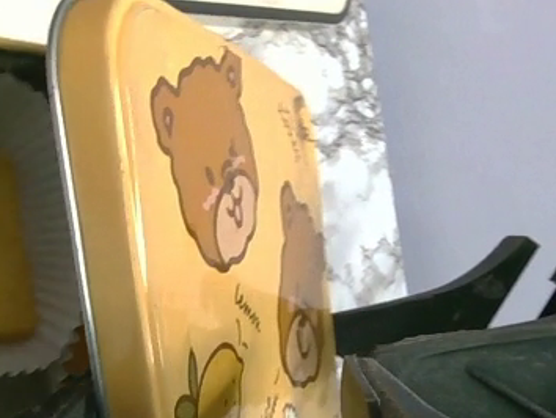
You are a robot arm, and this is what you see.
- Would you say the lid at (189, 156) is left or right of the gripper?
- Left, judging by the image.
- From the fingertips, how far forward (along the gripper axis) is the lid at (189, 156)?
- 3.1 cm from the fingertips.
